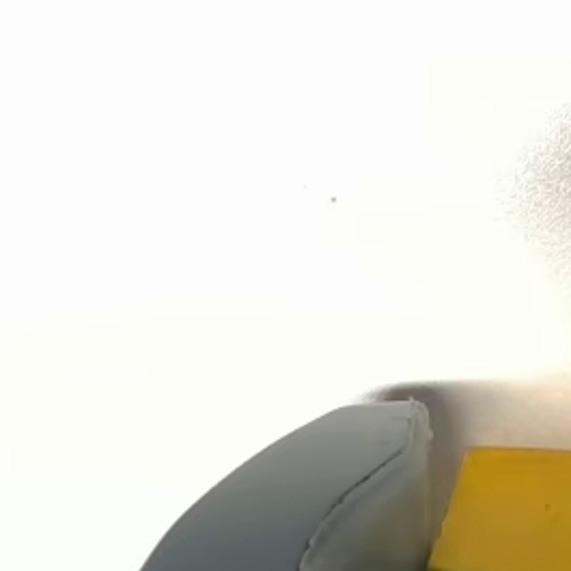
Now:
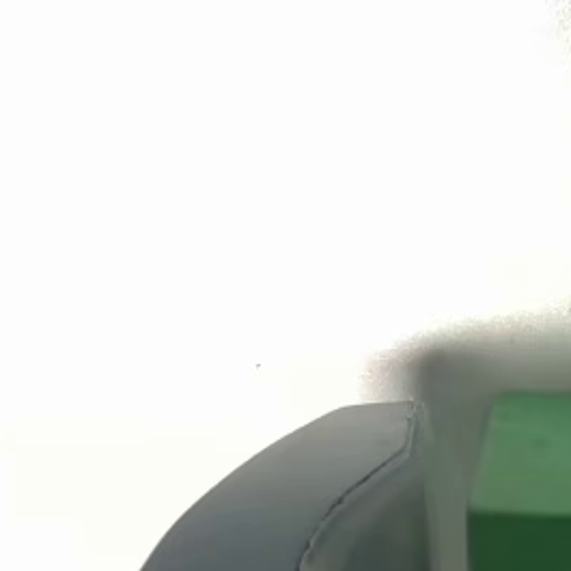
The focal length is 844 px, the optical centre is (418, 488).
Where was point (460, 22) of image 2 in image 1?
out of view
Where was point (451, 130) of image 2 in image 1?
out of view
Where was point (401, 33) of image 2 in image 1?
out of view
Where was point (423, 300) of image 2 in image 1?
out of view
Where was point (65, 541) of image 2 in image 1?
out of view
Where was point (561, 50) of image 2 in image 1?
out of view
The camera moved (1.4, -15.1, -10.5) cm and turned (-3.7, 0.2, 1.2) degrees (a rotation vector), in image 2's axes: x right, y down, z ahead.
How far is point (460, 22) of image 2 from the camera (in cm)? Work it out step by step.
Match in image 1: out of view, so can't triangulate
Estimated depth ≈ 12.3 cm
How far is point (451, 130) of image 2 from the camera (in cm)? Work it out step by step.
Match in image 1: out of view, so can't triangulate
Estimated depth ≈ 13.1 cm
